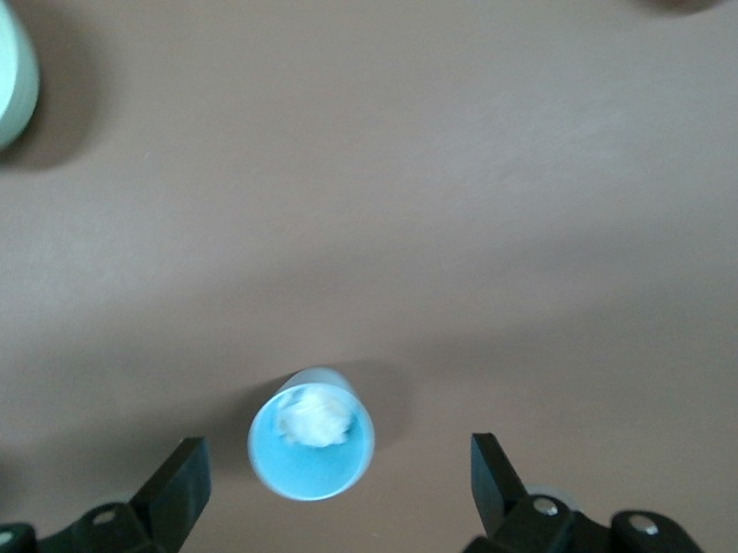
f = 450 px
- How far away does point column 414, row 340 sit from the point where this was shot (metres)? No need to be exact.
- ~0.37 m.
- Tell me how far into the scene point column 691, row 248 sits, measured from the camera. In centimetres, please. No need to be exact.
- ~37 cm.
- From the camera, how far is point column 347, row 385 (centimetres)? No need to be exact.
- ~36 cm.
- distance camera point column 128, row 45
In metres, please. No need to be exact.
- ~0.34 m.
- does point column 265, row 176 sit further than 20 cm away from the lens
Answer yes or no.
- Yes.
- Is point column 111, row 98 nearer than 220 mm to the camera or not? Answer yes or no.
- No.
